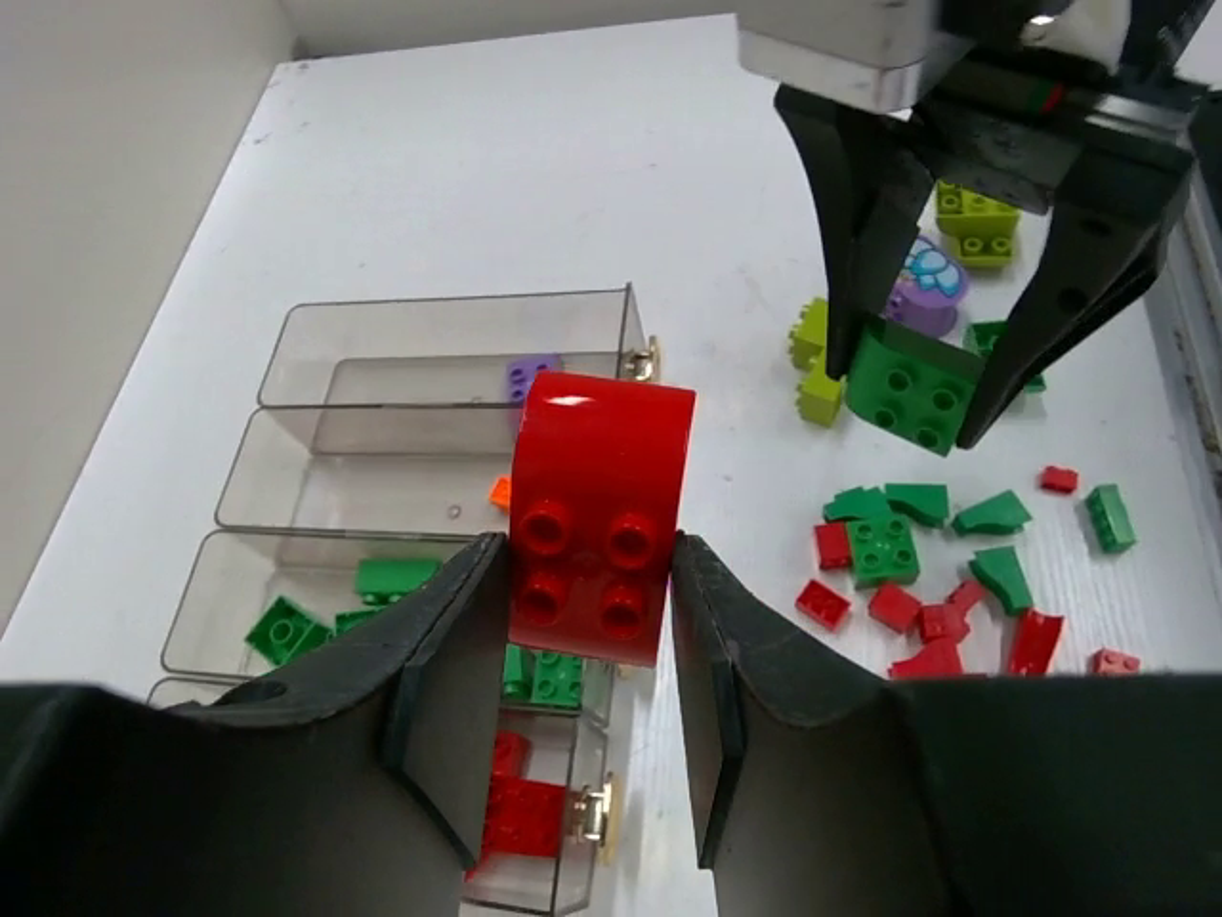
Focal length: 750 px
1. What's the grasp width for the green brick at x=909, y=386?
40 millimetres
